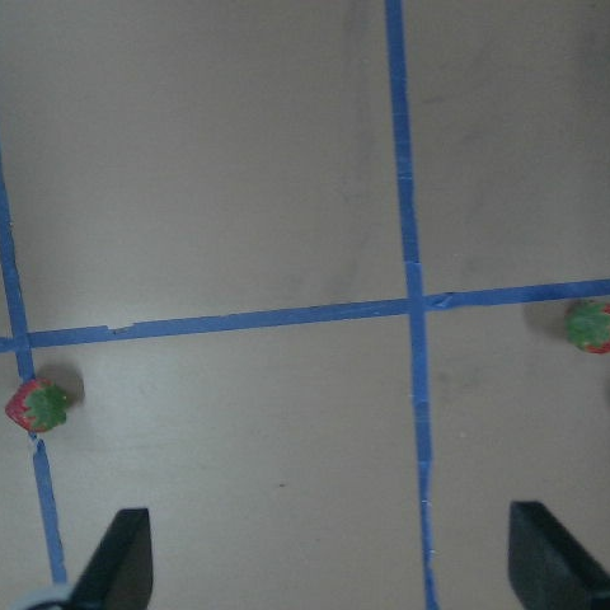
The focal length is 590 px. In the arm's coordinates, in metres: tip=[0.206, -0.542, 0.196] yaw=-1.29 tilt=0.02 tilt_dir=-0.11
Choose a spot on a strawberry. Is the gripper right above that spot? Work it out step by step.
Strawberry: at (38, 403)
Where the gripper would land: (302, 371)
Offset right in the image: about -0.152 m
Offset up in the image: about -0.009 m
Image right, in the arm's axes = (cos(yaw), sin(yaw)) = (cos(-1.29), sin(-1.29)) = (0.277, -0.961)
Image up, in the arm's axes = (-sin(yaw), cos(yaw)) = (0.961, 0.277)
Move = offset right * image right + offset up * image up = -0.152 * (0.277, -0.961) + (-0.009) * (0.961, 0.277) = (-0.051, 0.144) m
Target = tip + move = (0.206, -0.542) + (-0.051, 0.144) = (0.155, -0.398) m
Length of the move = sqrt((-0.051)^2 + 0.144^2) = 0.153 m
Lined up (within 0.02 m)? 0.153 >= 0.02, so no
